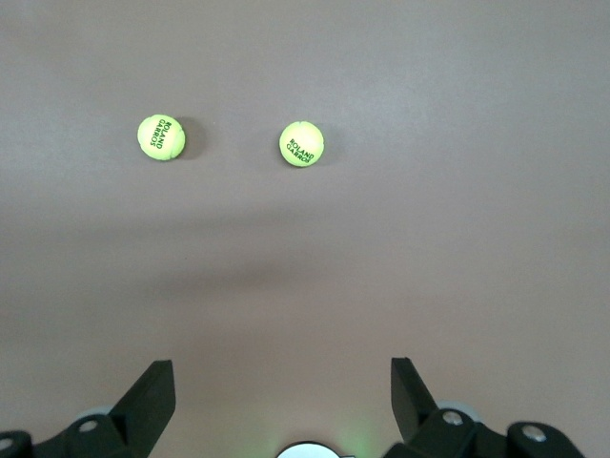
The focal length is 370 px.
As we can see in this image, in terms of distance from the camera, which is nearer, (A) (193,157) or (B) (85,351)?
(A) (193,157)

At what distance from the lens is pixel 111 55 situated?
0.576 m

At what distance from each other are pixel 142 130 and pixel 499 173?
569mm

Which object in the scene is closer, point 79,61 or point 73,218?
point 79,61

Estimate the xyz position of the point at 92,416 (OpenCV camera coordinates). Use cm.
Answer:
(-6.3, 5.5, 10.8)

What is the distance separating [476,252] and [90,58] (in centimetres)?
70.9

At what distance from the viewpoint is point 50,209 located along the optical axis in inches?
24.71

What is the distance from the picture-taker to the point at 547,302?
653 millimetres

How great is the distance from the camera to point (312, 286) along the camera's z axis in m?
0.652

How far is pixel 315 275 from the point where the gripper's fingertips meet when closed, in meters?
0.485

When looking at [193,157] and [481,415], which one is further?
[481,415]

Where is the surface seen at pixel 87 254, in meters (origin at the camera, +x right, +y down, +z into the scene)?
(-0.387, 0.042, 0.644)

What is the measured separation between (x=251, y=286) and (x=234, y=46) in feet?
1.297

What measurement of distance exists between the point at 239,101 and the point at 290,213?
19.7 centimetres

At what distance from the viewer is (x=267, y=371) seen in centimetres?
68.8

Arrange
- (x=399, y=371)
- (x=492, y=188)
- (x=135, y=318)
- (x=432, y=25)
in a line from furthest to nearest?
(x=135, y=318) > (x=492, y=188) > (x=432, y=25) > (x=399, y=371)

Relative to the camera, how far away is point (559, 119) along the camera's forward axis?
1.929ft

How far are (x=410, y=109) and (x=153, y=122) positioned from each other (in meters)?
0.395

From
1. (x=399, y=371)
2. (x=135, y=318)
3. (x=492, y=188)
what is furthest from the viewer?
(x=135, y=318)

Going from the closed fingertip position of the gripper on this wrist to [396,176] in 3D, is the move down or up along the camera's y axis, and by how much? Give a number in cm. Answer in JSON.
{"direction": "up", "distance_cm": 15.0}

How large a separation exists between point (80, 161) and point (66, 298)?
0.250m

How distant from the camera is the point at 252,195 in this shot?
2.034 ft

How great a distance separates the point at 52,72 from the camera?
0.582m

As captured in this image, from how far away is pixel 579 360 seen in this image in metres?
0.675

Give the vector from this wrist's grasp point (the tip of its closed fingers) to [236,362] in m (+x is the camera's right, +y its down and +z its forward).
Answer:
(-0.120, 0.185, 0.521)

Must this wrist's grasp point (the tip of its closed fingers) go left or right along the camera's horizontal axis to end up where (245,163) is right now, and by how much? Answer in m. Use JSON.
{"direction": "left", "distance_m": 0.091}

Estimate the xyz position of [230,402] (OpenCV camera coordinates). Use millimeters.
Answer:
(-148, 329, 703)
